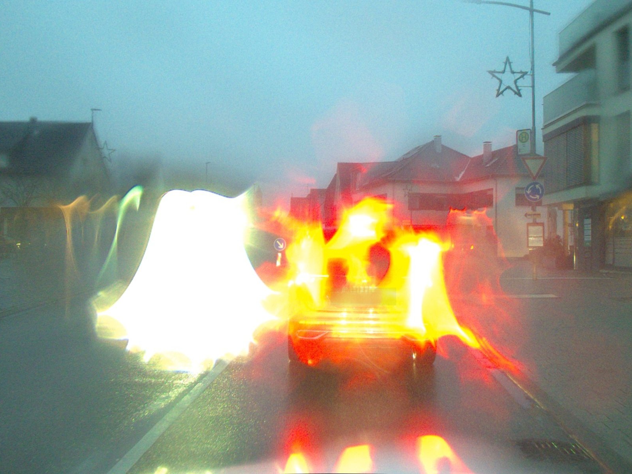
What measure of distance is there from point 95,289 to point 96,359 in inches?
358

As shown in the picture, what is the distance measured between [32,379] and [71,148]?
202ft

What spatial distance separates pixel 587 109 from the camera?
25.6m

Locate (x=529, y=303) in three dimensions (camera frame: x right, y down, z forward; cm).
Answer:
(440, 130, 1307)

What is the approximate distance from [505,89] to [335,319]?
579 inches

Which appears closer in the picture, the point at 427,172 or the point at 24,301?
the point at 24,301

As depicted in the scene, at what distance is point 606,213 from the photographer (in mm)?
25695

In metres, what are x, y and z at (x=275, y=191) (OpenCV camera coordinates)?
(-1.40, -1.52, 22.38)

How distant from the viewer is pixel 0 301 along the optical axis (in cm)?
1282

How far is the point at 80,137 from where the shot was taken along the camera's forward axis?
214ft

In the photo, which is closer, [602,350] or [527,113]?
[602,350]

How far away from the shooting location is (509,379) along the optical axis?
693 centimetres

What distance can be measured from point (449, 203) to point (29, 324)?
5979 centimetres

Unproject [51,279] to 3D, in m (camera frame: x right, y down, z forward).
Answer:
(-7.62, 1.16, 18.63)

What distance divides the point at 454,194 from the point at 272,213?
47.8 meters

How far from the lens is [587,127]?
84.7ft

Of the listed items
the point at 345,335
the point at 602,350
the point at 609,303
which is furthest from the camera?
the point at 609,303

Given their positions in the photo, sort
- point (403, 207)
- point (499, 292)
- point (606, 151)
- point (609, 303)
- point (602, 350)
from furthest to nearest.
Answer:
1. point (403, 207)
2. point (606, 151)
3. point (499, 292)
4. point (609, 303)
5. point (602, 350)

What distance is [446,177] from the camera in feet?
220

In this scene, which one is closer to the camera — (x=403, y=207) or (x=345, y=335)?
(x=345, y=335)

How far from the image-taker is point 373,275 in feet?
23.2

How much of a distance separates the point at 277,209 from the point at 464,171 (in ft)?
163

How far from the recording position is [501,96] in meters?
19.6
